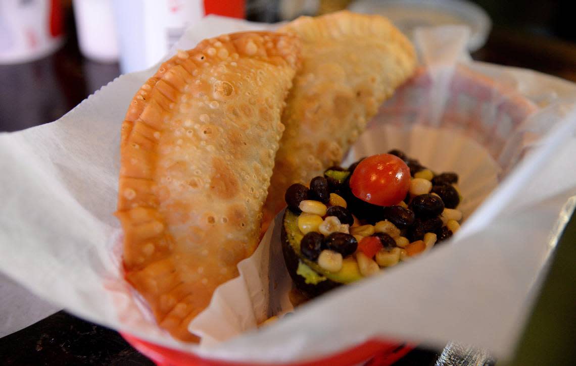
Measure the blistered pastry crust near (201, 168) for me, longest side. No need to be exact. Tell me briefly.
The true length of the blistered pastry crust near (201, 168), not its pixel size, is 13cm.
Exceeds 3.3cm in width: the red cherry tomato near (381, 179)? (yes/no)
No.
is the blistered pastry crust near (201, 168) thinner than 8.6cm across
(yes/no)
Yes.
need width of the black bean near (427, 205)
No need to be exact. Tell me briefly.
The span of the black bean near (427, 205) from edge to edge is 1cm.
